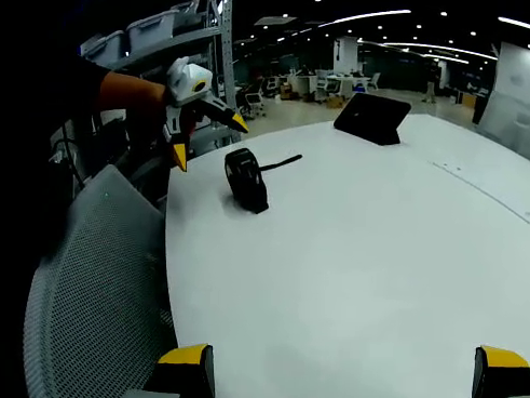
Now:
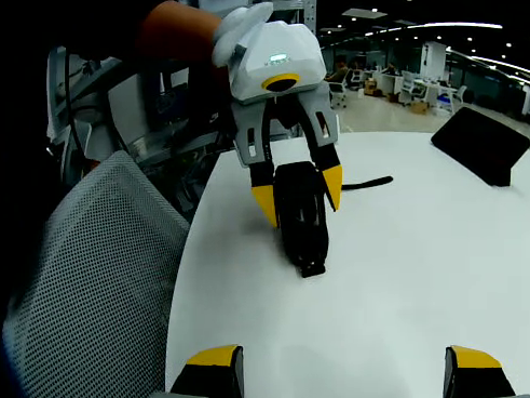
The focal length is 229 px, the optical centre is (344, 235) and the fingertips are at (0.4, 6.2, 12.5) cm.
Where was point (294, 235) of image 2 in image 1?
[244, 191]
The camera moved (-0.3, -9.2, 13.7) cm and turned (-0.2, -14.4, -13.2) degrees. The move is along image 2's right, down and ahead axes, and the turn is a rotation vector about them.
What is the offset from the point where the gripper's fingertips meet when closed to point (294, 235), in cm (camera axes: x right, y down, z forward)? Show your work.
In image 1: (244, 191)
Lens distortion: too large to triangulate
Depth ≈ 21.0 cm
Right of the camera = (x - centre x) × depth / focal length = (294 - 344) × 21.0 / 229 = -4.6 cm
Down from the camera = (y - centre y) × depth / focal length = (235 - 235) × 21.0 / 229 = 0.0 cm
From the fingertips = (right, down, depth) - fingertips = (-4.6, 0.0, 21.0) - (0.4, 6.2, 12.5) = (-5.0, -6.2, 8.5) cm
Between the fingers? no
